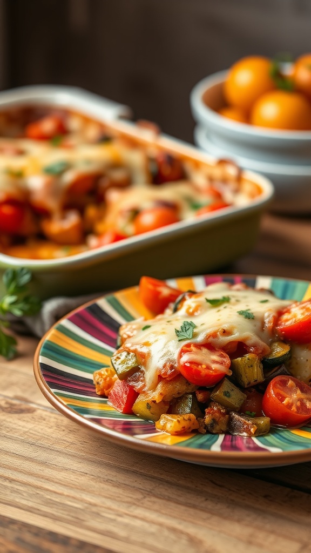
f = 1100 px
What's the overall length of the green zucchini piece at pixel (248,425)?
approximately 27 millimetres
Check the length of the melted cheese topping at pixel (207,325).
approximately 121 millimetres
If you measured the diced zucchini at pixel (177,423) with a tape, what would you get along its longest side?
approximately 28 millimetres
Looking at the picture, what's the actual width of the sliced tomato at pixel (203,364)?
approximately 36 millimetres
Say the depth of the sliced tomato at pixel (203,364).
approximately 720 millimetres
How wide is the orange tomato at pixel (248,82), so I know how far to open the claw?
approximately 46 millimetres
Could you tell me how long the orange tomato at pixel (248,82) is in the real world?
approximately 66 millimetres
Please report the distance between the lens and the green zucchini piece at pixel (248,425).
approximately 724 millimetres
